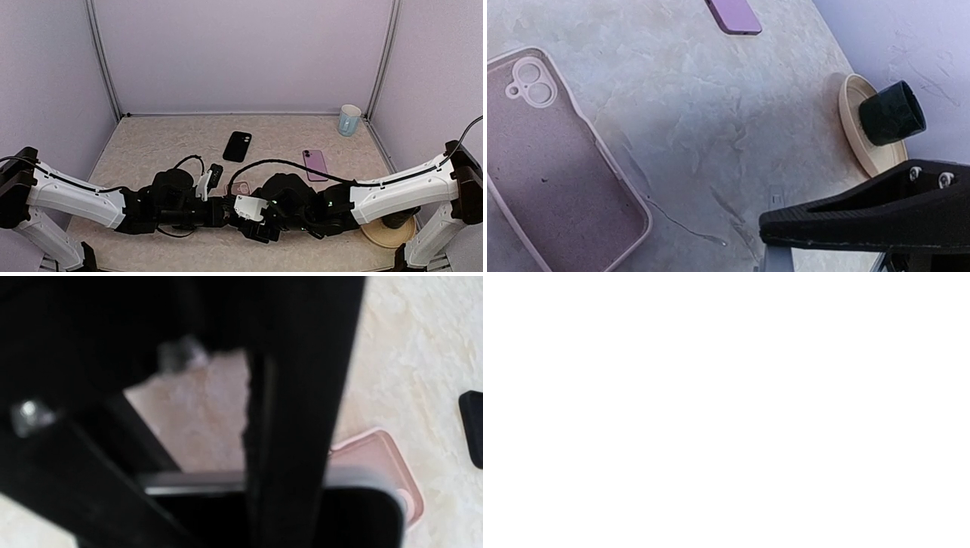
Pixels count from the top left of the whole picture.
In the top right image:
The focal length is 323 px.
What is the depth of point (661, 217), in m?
0.211
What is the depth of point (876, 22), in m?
0.584
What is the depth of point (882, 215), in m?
0.085
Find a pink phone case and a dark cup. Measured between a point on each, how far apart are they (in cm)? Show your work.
Pink phone case: at (556, 171), depth ≈ 16.5 cm
Dark cup: at (893, 114), depth ≈ 45.6 cm
Offset across the image ≈ 32.8 cm
Depth offset = 45.6 − 16.5 = 29.1 cm
Total distance = √(offset across the image² + depth offset²) = √(32.8² + 29.1²) = 43.8 cm
